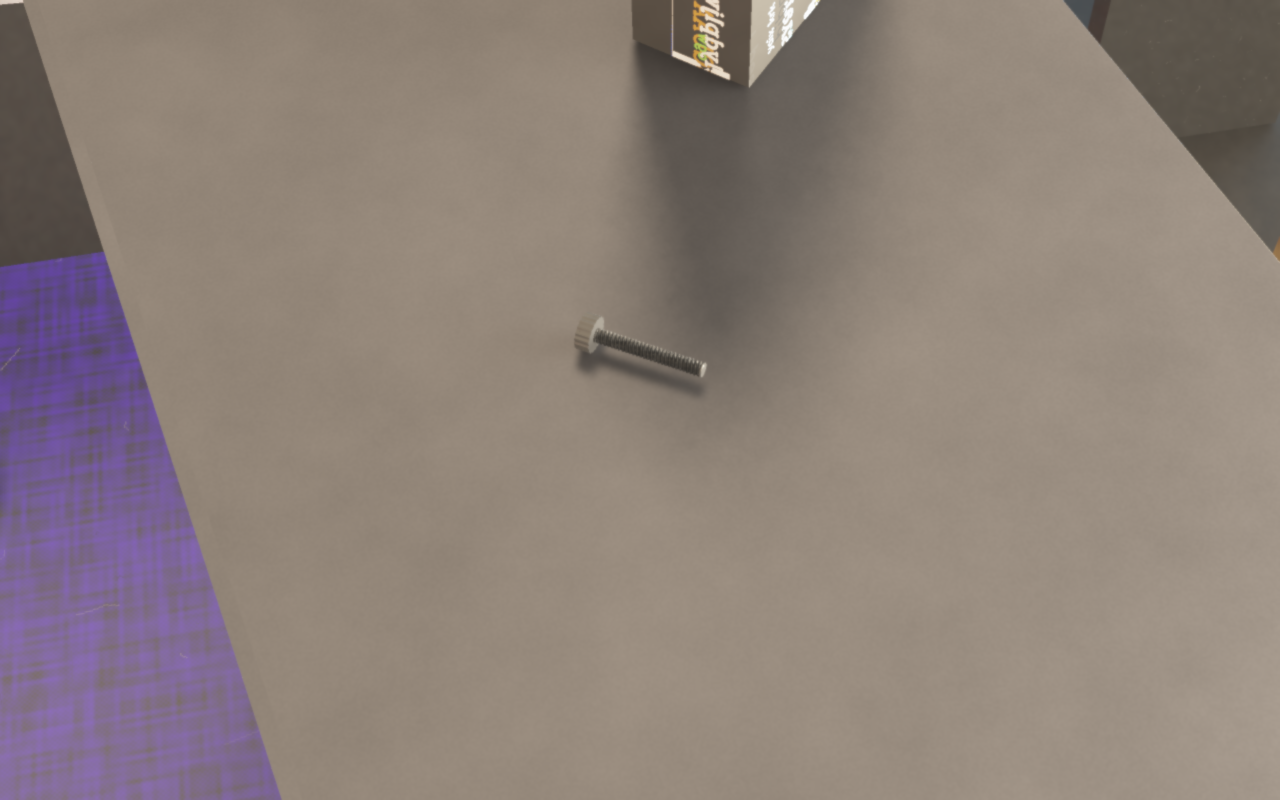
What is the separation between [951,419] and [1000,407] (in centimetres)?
1.3

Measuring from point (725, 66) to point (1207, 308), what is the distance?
14.5 centimetres

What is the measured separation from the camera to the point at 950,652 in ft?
1.30

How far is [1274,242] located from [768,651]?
1.98 m

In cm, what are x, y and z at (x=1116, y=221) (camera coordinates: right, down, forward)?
(12.4, -4.7, 46.9)

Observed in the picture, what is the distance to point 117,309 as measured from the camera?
3.575 ft

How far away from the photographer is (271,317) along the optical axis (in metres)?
0.46

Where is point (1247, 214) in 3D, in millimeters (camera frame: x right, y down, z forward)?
(755, -231, 2236)

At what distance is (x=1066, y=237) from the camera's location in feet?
1.53

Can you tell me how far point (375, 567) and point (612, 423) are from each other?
0.220ft

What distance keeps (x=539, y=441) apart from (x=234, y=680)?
561mm

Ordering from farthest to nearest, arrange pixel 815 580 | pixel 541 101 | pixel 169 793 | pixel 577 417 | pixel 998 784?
1. pixel 169 793
2. pixel 541 101
3. pixel 577 417
4. pixel 815 580
5. pixel 998 784

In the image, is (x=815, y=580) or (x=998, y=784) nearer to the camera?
(x=998, y=784)

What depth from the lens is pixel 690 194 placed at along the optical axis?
18.80 inches

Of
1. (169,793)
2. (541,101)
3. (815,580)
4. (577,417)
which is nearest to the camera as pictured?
(815,580)

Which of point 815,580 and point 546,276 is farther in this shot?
point 546,276

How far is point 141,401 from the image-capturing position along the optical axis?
3.442ft

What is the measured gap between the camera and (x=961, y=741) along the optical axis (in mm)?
385

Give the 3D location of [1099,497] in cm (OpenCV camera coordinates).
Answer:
(10.7, 2.3, 42.0)

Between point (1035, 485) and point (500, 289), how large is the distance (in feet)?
0.47

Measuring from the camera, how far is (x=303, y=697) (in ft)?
1.29

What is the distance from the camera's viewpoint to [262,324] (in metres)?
0.46
